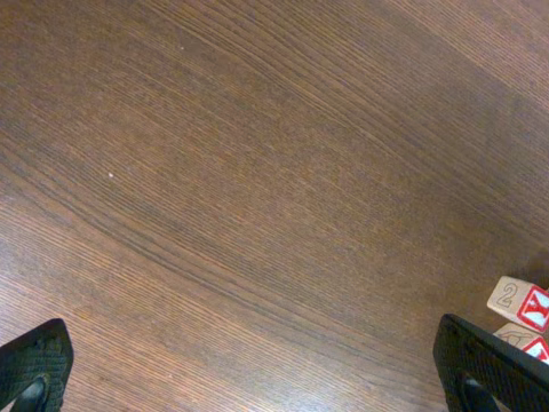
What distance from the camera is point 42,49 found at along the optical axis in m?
0.255

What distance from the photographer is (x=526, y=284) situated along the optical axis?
30.1 cm

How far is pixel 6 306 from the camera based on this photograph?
255 mm

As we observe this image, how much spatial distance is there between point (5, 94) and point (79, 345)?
0.618 feet

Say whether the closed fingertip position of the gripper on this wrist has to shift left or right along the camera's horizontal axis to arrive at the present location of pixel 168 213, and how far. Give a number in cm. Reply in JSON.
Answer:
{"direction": "left", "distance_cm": 7.4}

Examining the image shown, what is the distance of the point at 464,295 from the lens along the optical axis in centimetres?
32.1

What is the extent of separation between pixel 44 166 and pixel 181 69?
0.122 metres

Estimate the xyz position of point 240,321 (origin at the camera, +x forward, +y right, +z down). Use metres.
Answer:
(0.287, -0.027, 0.089)

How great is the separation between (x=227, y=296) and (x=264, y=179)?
95 millimetres

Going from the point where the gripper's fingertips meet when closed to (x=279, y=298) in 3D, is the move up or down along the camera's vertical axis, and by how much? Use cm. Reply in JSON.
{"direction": "down", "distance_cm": 3.8}

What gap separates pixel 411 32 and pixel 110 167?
0.854ft

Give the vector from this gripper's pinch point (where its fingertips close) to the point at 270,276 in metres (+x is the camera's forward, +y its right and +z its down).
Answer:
(0.195, 0.002, 0.021)

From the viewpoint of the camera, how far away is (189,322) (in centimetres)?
27.9

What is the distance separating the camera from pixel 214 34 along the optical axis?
27.7cm

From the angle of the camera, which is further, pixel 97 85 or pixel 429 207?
pixel 429 207

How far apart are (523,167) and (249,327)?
0.269 metres

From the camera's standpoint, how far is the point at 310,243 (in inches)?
11.62

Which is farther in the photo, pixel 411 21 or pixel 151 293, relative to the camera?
pixel 411 21

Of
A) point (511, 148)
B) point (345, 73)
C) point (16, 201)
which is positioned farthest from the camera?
point (511, 148)

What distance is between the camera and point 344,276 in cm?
30.1

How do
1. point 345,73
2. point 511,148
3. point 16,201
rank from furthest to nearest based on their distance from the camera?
point 511,148
point 345,73
point 16,201

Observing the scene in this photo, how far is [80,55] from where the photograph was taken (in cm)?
26.0

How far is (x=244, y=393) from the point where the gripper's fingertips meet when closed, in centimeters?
22.5

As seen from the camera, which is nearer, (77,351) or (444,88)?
(77,351)

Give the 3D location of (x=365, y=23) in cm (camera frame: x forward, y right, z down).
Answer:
(29.9, 7.2, -14.6)

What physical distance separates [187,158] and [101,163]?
0.062 metres

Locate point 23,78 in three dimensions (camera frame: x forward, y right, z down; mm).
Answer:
(254, -179, -91)
